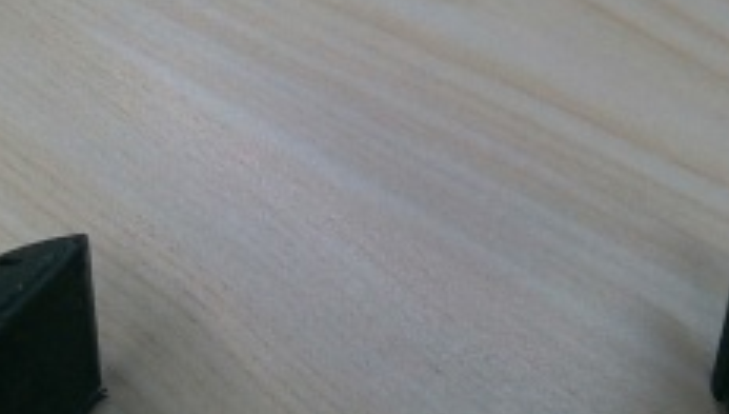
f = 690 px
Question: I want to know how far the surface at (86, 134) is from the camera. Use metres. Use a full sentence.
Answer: Measured from the camera, the surface at (86, 134) is 0.119 m away.

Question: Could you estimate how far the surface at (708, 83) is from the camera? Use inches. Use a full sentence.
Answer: The surface at (708, 83) is at a depth of 5.1 in.

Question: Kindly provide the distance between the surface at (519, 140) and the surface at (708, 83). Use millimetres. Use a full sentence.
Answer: The estimated distance from the surface at (708, 83) to the surface at (519, 140) is 39 mm.

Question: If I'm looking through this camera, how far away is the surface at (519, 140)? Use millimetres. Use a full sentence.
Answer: The estimated depth of the surface at (519, 140) from the camera is 121 mm.

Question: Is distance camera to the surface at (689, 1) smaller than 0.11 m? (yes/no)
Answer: No.

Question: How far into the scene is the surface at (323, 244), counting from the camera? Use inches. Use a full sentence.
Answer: Along the camera's viewing axis, the surface at (323, 244) is 4.3 in out.

